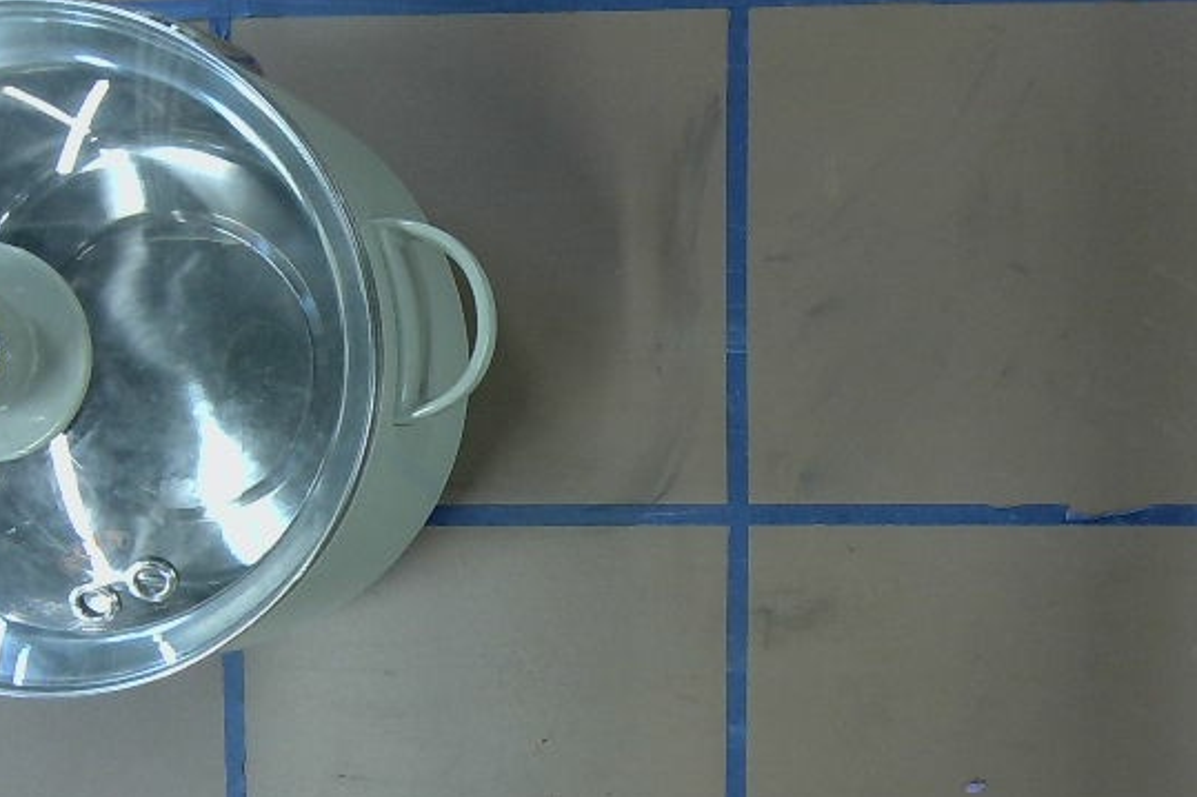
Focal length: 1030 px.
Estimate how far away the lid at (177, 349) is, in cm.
35.4
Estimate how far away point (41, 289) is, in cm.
32.0
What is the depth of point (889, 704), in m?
0.484
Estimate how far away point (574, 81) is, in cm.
47.1
